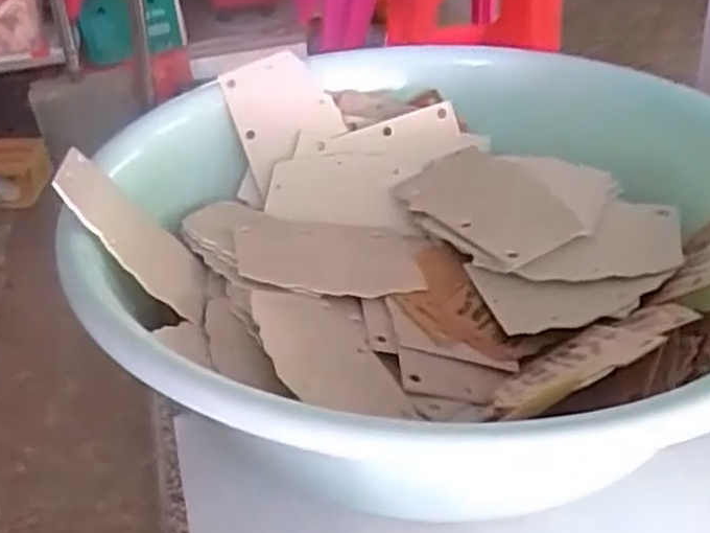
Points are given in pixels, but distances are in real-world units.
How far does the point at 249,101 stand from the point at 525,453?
26.6 cm

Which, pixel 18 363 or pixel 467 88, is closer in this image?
pixel 467 88

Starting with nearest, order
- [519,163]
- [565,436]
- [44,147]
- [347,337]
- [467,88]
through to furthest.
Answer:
1. [565,436]
2. [347,337]
3. [519,163]
4. [467,88]
5. [44,147]

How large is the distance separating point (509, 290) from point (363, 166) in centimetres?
10.8

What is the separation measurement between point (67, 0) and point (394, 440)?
1920 millimetres

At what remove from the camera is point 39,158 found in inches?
76.80

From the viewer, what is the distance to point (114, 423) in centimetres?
130.9

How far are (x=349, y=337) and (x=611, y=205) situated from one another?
145mm

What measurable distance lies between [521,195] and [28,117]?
2.002 m

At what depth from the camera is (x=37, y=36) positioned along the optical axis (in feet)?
6.045

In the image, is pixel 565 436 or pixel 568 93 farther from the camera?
pixel 568 93

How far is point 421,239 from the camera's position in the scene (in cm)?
40.5

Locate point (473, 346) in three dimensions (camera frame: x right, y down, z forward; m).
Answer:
(0.049, 0.034, 0.341)

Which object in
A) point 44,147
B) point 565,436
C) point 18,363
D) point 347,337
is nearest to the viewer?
point 565,436

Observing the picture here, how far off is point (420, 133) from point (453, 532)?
21.5 centimetres

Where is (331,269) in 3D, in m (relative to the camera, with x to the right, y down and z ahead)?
(-0.011, 0.001, 0.362)

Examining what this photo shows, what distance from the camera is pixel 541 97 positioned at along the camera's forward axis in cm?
44.8

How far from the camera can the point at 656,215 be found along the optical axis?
38.0 cm

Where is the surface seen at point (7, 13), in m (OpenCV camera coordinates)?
(-0.822, -0.602, 1.774)

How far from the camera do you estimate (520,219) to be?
0.375 m

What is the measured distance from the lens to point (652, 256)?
360mm

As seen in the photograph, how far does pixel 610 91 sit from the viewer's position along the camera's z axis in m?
0.425
